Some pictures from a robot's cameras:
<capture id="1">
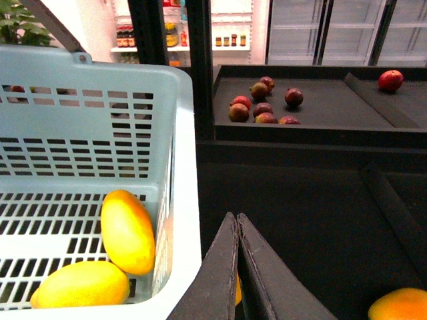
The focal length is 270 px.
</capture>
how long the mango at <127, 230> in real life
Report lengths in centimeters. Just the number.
11.1
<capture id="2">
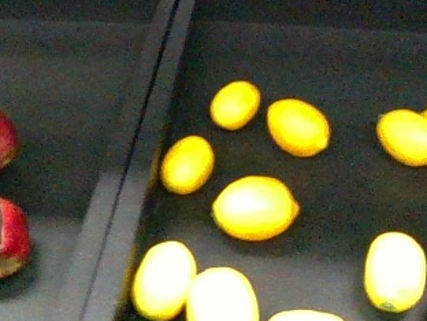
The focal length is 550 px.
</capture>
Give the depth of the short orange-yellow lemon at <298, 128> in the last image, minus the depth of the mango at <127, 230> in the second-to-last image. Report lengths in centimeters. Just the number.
38.5
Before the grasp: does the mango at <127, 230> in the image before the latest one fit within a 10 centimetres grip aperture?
yep
